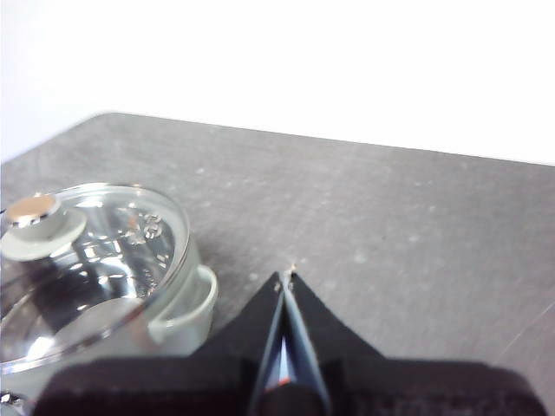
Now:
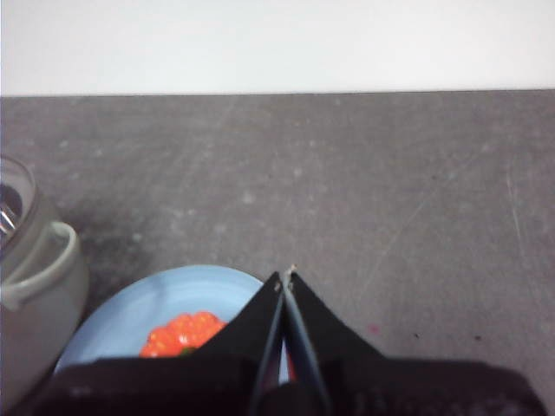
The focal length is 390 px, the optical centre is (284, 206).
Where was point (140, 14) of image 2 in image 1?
[285, 62]
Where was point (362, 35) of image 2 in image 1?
[503, 102]
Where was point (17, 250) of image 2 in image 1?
[170, 290]
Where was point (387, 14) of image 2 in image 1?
[535, 85]
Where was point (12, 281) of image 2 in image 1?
[162, 317]
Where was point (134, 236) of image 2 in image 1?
[251, 275]
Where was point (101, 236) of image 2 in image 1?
[222, 268]
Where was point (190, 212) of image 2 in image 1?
[303, 261]
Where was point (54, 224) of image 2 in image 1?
[199, 268]
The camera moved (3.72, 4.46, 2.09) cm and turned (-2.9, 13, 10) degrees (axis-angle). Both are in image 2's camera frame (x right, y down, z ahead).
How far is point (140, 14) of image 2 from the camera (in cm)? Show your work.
In image 1: (285, 62)
Lens distortion: small
With the camera's turn undone = (285, 62) rotated by (2.9, -13, -10) degrees = (166, 44)
Parallax in y = 44 - 14 = 30 px
Pixels from centre = 44 - 206 = -162 px
Depth = (focal length * move down - pixels from centre * move ahead) / parallax = (390 * 4.46 - (-162) * 2.09) / 30 = (1739.4 - (-338.58)) / 30 = 2077.98 / 30 = 69.3 cm
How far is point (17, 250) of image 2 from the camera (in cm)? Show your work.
In image 1: (170, 290)
Lens distortion: small
With the camera's turn undone = (170, 290) rotated by (2.9, -13, -10) degrees = (85, 305)
Parallax in x = 85 - 17 = 68 px
Pixels from centre = 85 - 284 = -199 px
Depth = (focal length * move right - pixels from centre * move ahead) / parallax = (390 * 3.72 - (-199) * 2.09) / 68 = (1450.8 - (-415.91)) / 68 = 1866.71 / 68 = 27.5 cm
